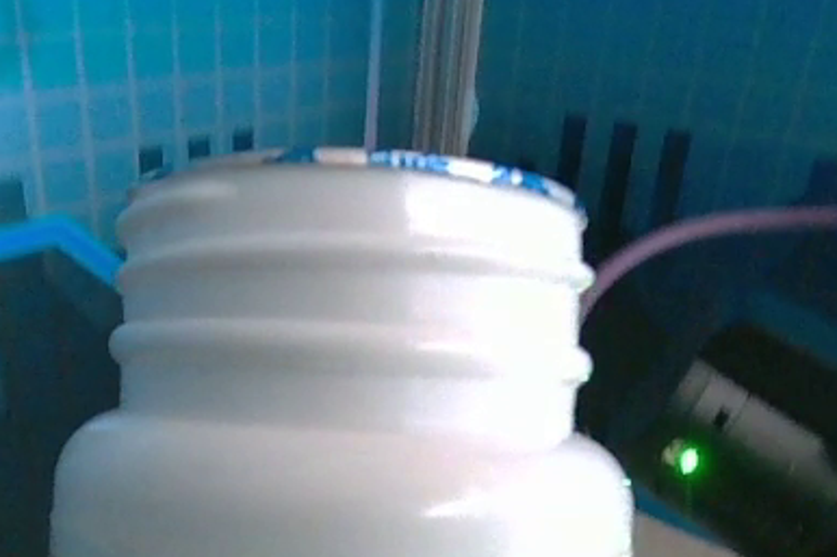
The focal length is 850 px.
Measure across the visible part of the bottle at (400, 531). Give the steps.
Physical span ≈ 4.0 cm
Edges: (50, 519), (629, 539)
Span in pixels = sqrt((629 - 50)^2 + (539 - 519)^2) = 579 px
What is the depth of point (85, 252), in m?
0.563
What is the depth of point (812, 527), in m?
0.232
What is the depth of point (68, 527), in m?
0.056
